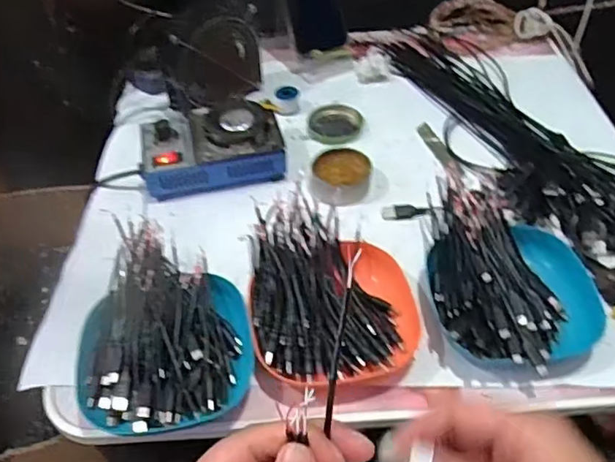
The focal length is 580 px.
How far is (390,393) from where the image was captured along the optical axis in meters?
0.47

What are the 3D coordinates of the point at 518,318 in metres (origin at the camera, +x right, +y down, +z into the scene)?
(0.171, 0.071, 0.470)

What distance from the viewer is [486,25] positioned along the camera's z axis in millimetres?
829

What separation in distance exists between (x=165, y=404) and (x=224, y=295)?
10.7cm

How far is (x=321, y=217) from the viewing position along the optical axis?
1.748ft

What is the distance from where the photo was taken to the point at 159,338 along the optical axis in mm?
469

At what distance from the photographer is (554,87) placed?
2.380ft

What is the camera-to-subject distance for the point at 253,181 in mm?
636

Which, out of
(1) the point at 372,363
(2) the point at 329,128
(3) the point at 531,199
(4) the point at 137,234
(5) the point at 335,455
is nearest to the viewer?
(5) the point at 335,455

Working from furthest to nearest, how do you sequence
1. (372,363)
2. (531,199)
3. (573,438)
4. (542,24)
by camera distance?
(542,24) → (531,199) → (372,363) → (573,438)

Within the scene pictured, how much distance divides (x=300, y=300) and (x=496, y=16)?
0.53m

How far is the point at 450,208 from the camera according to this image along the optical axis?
53.9 cm

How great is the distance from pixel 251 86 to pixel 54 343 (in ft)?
1.28

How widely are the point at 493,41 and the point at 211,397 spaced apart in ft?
2.09

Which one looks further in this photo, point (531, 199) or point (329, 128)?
point (329, 128)

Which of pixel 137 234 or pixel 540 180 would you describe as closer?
pixel 137 234

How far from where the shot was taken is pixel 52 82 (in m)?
0.83

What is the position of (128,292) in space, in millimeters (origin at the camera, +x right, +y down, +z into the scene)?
(-153, 52, 495)

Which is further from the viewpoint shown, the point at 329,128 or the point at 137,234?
the point at 329,128

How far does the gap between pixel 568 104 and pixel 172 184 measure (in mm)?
480

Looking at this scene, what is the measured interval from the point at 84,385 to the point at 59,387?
46mm

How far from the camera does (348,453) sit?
24.7 centimetres

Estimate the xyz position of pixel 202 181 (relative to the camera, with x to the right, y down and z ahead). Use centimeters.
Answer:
(-11.2, -5.2, 61.6)
